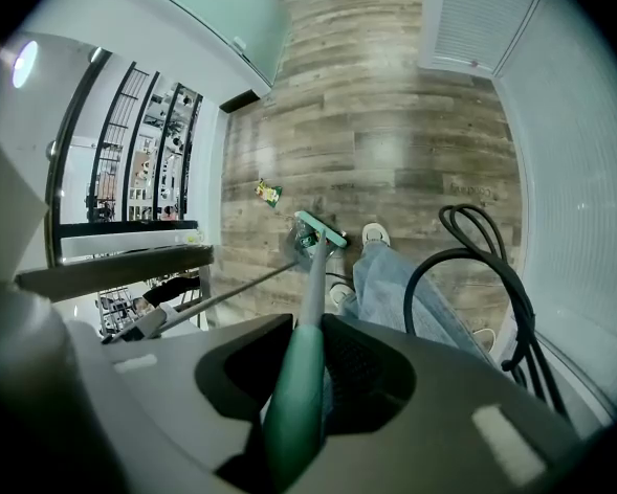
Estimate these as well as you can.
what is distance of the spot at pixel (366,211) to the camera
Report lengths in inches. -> Close to 26.1 in.
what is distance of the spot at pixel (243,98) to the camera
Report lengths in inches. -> Close to 30.4 in.
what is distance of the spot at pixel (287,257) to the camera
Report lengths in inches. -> Close to 33.0 in.
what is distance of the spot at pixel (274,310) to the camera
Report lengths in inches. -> Close to 36.1 in.
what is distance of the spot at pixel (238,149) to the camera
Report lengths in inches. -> Close to 35.1 in.
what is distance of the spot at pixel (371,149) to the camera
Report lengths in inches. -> Close to 24.1 in.
